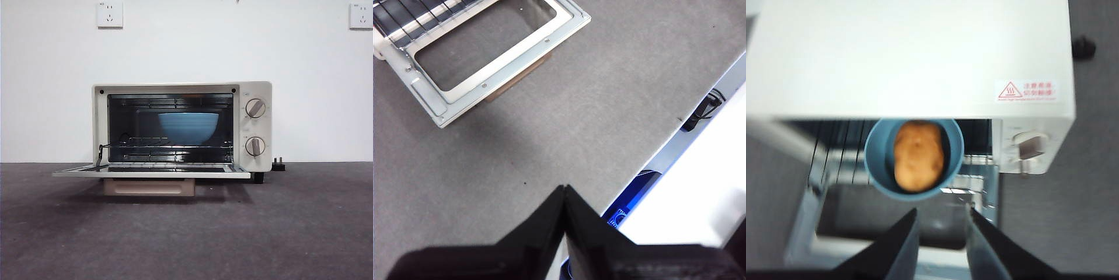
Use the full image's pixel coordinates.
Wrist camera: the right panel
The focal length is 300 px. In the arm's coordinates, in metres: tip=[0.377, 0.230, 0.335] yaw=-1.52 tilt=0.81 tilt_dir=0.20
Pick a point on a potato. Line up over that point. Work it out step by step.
Potato: pixel (919, 155)
Where the gripper would land: (978, 266)
Gap right in the image: about -0.056 m
Gap up in the image: about 0.110 m
Image right, in the arm's axes = (cos(yaw), sin(yaw)) = (cos(-1.52), sin(-1.52)) = (0.051, -0.999)
Image up, in the arm's axes = (-sin(yaw), cos(yaw)) = (0.999, 0.051)
Move = gap right * image right + gap up * image up = -0.056 * (0.051, -0.999) + 0.110 * (0.999, 0.051) = (0.107, 0.062) m
New position = tip + move = (0.377, 0.230) + (0.107, 0.062) = (0.484, 0.292) m
Distance to move = sqrt(0.107^2 + 0.062^2) = 0.124 m
Lined up to begin with (within 0.02 m)? 0.124 >= 0.02, so no
